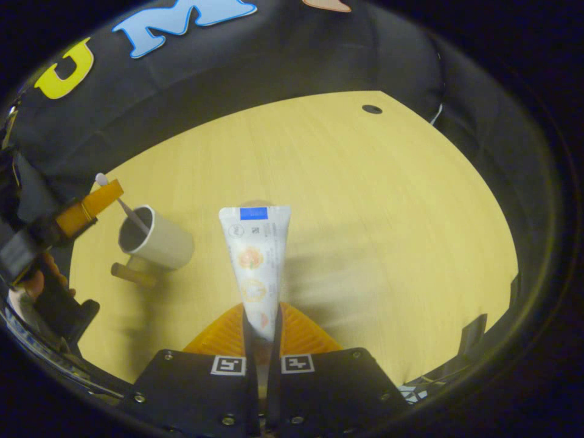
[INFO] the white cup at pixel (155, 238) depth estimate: 8.1 inches
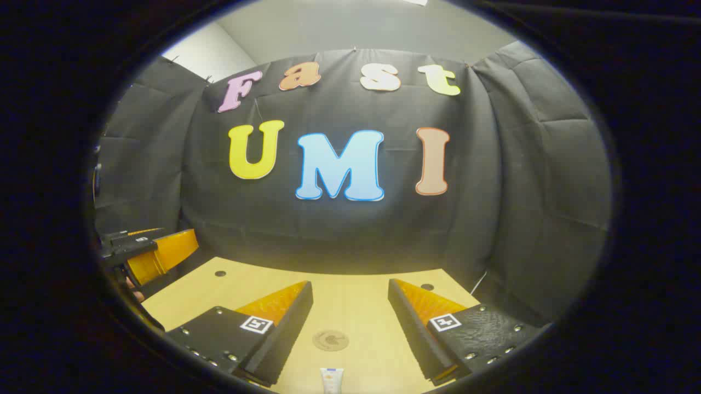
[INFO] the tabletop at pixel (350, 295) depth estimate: 21.3 inches
